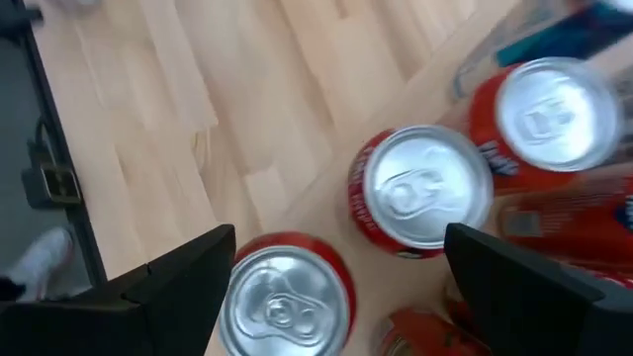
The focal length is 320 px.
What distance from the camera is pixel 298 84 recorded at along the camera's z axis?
0.43 m

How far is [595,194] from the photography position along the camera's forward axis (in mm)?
170

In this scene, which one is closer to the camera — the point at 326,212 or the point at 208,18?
the point at 326,212

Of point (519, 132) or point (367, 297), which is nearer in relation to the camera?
point (519, 132)

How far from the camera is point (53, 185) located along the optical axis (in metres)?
0.37

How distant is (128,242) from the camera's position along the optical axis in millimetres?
399

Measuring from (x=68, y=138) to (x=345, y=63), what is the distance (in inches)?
15.01

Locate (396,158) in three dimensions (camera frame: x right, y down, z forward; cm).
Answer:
(3.7, -1.0, 14.3)

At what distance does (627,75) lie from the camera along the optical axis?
26.0 centimetres

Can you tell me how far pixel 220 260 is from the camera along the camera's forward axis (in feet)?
0.30

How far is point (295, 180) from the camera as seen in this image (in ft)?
1.35

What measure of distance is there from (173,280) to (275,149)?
13.93 inches

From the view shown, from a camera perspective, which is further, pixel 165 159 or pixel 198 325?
pixel 165 159

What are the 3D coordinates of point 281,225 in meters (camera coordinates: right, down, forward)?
(-0.040, 0.057, 0.402)

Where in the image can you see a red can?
(288, 298)

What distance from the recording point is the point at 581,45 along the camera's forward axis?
6.71 inches

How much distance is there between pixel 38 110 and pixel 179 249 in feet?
1.61
